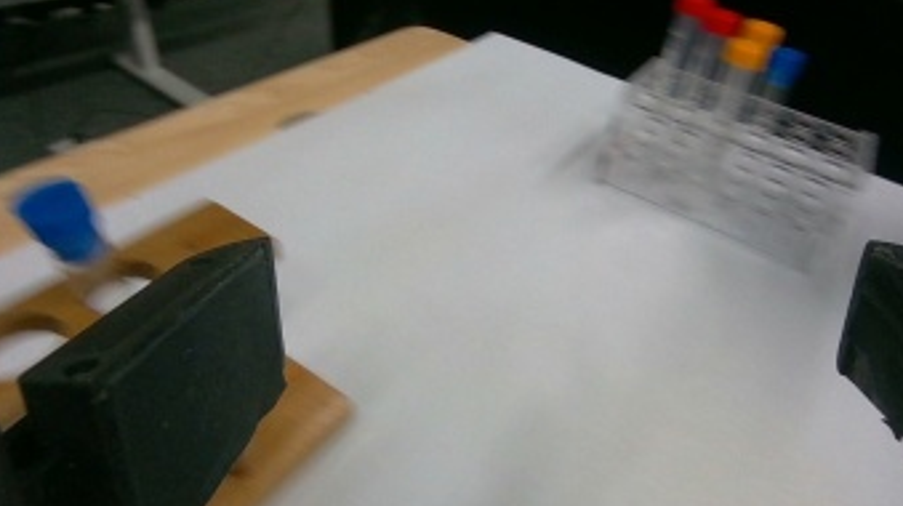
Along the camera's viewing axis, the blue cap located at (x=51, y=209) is 0.148 m out.
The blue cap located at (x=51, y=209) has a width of 0.015 m.
